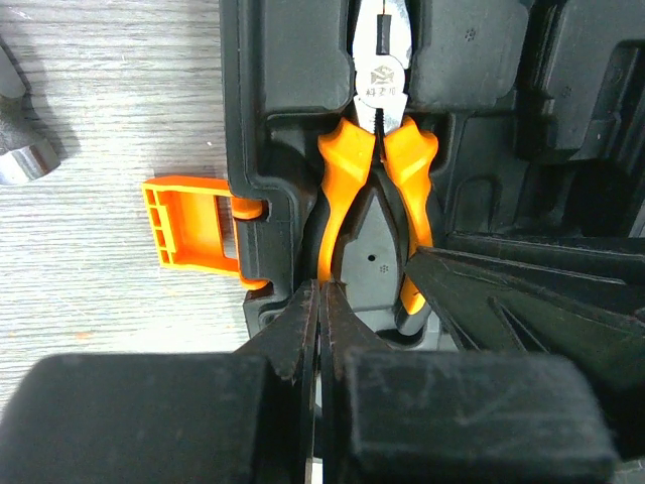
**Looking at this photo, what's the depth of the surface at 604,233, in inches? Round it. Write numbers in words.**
Six inches

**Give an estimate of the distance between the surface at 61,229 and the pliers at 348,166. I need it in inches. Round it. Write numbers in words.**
Five inches

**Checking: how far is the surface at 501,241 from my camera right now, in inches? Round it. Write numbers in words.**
Five inches

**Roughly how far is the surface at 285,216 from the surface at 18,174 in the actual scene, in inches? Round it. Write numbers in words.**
Three inches

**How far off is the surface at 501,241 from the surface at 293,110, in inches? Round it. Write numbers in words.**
Three inches

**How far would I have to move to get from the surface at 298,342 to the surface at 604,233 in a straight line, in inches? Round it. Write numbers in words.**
Five inches

